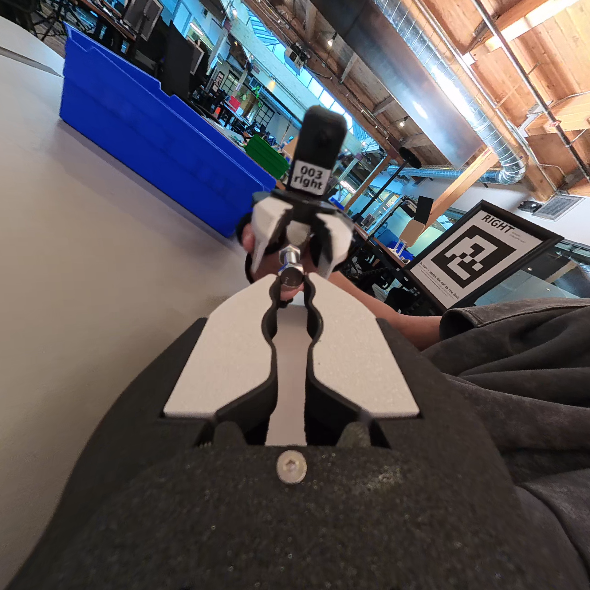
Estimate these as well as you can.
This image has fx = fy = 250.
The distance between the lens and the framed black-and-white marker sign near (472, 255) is 711 mm.
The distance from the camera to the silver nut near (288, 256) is 143 mm.
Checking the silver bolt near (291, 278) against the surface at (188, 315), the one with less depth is the silver bolt near (291, 278).
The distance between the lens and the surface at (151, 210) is 314 mm.
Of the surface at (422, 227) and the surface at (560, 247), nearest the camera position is the surface at (422, 227).
